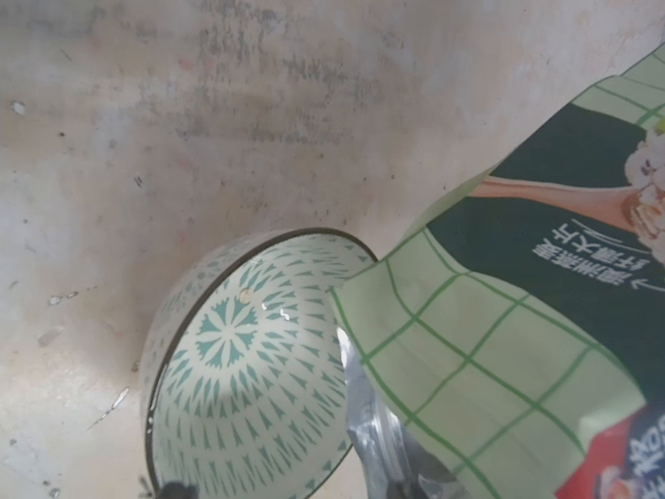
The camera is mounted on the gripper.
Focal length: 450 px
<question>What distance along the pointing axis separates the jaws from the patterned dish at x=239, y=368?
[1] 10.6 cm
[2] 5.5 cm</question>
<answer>1</answer>
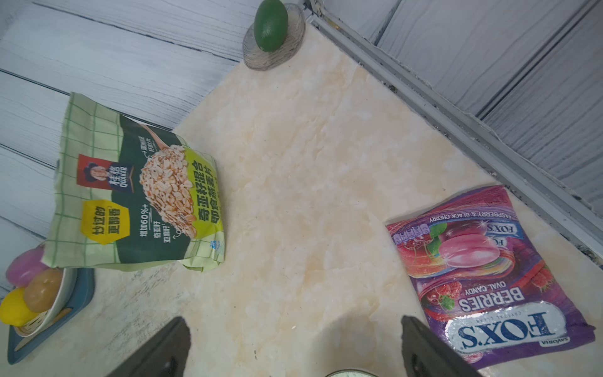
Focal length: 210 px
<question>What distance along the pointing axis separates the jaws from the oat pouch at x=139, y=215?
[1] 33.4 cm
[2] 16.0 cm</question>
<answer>2</answer>
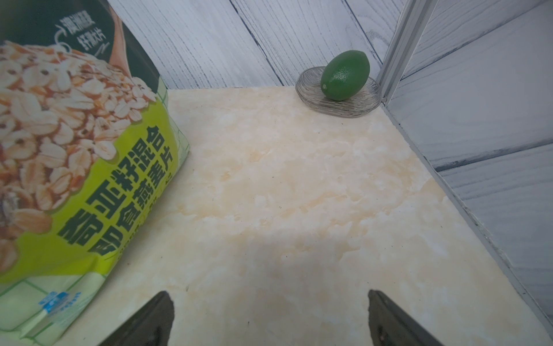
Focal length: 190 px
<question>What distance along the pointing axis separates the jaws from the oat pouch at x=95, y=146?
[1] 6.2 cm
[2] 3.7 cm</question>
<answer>1</answer>
